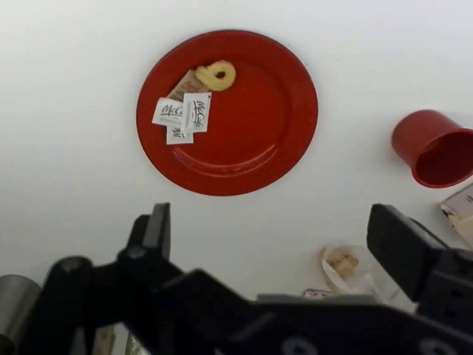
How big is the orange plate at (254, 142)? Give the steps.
True size ≈ 26.1 cm
Opposite edges: (136, 113), (317, 113)
Size in the image = 317 - 136 = 181 px
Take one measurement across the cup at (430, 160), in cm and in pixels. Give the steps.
True size ≈ 9.3 cm
Opposite edges: (419, 183), (451, 120)
Size in the image = sqrt((451 - 419)^2 + (183 - 120)^2) = 71 px
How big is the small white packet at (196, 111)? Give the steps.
True size ≈ 6.2 cm
Opposite edges: (195, 132), (197, 92)
Size in the image = sqrt((197 - 195)^2 + (132 - 92)^2) = 40 px
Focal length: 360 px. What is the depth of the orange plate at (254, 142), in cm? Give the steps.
Distance = focal length * true size / size in the image = 360 * 26.1 / 181 = 51.9 cm
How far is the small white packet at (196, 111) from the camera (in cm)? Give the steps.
Distance = focal length * true size / size in the image = 360 * 6.2 / 40 = 55.8 cm
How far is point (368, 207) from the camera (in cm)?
63.8
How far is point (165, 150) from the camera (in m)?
0.57
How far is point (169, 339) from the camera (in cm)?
9.7
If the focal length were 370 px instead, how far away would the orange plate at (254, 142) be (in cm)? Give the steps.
Distance = focal length * true size / size in the image = 370 * 26.1 / 181 = 53.4 cm
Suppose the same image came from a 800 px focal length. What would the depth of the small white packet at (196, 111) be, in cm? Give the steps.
Distance = focal length * true size / size in the image = 800 * 6.2 / 40 = 124.0 cm
